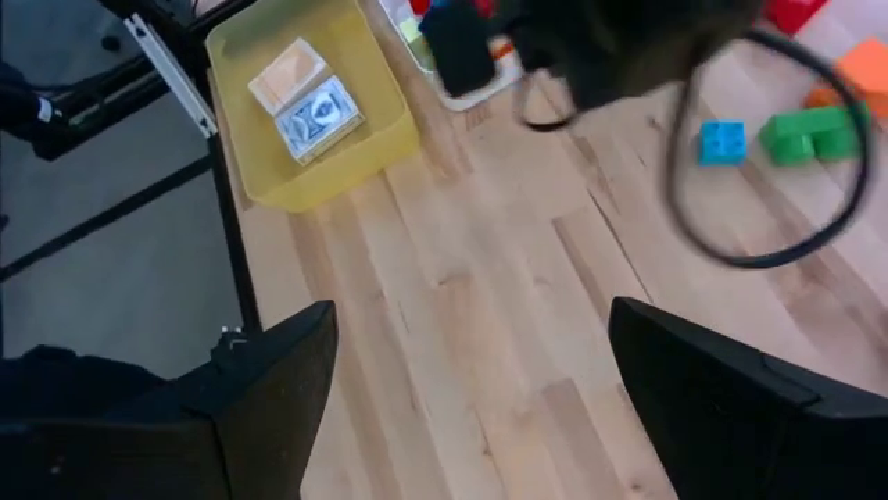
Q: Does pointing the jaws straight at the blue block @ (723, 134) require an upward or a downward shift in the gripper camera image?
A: up
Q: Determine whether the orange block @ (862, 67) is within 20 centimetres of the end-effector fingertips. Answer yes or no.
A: no
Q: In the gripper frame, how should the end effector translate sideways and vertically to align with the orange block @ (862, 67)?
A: right by 32.5 centimetres / up by 6.4 centimetres
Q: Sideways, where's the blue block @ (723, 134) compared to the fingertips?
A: right by 23.1 centimetres
